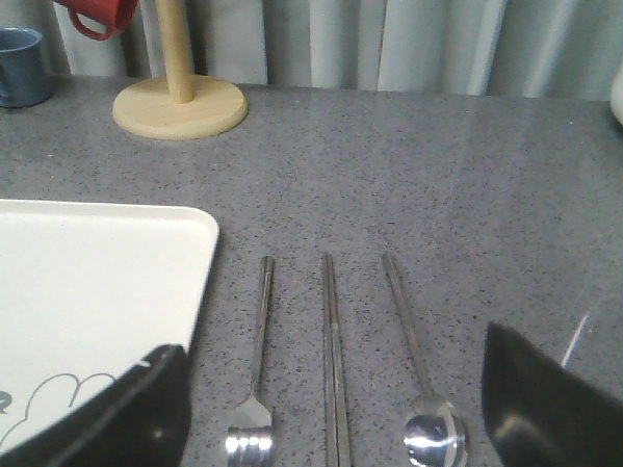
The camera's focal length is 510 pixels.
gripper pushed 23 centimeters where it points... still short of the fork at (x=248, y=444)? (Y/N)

N.

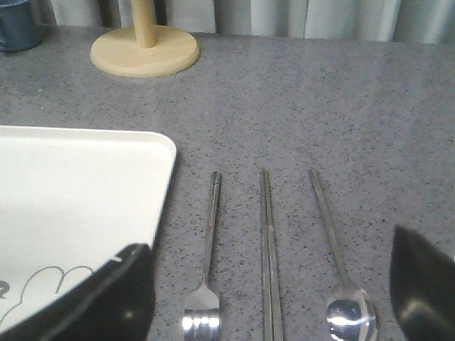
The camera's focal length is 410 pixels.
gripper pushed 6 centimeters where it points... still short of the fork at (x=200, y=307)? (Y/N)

Y.

